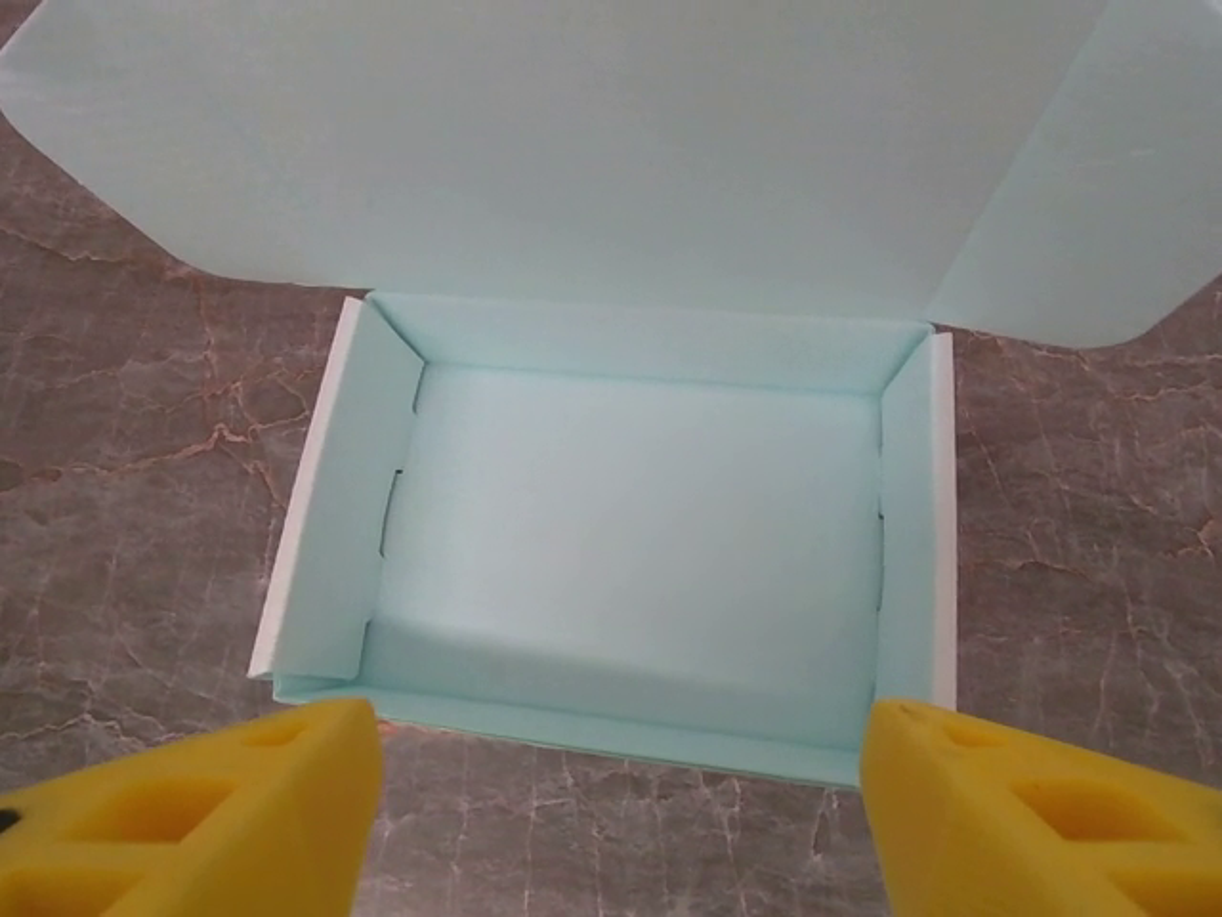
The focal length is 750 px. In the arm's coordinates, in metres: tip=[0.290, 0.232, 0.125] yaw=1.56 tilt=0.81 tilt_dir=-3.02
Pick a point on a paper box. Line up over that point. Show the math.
Paper box: pixel (625, 491)
Where the gripper would land: (675, 726)
Offset right in the picture ≈ -0.013 m
Offset up in the picture ≈ 0.064 m
Picture right, in the arm's axes = (cos(yaw), sin(yaw)) = (cos(1.56), sin(1.56)) = (0.011, 1.000)
Picture up, in the arm's axes = (-sin(yaw), cos(yaw)) = (-1.000, 0.011)
Move = offset right × picture right + offset up × picture up = -0.013 × (0.011, 1.000) + 0.064 × (-1.000, 0.011) = (-0.064, -0.012) m
Goal = tip + move = (0.290, 0.232) + (-0.064, -0.012) = (0.226, 0.220) m
Distance to move = √((-0.064)² + (-0.012)²) = 0.065 m
Already lined up (within 0.02 m)? 0.065 ≥ 0.02, so no
